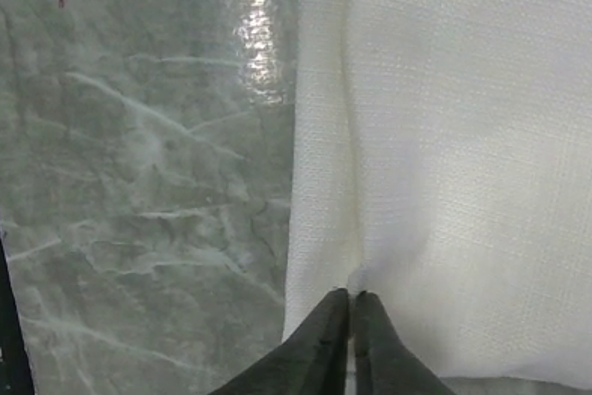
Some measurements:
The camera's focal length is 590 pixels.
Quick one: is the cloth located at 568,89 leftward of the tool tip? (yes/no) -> No.
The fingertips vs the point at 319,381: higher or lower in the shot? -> Higher.
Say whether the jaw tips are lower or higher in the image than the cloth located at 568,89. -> Lower.
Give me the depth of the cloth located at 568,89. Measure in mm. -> Around 147 mm.
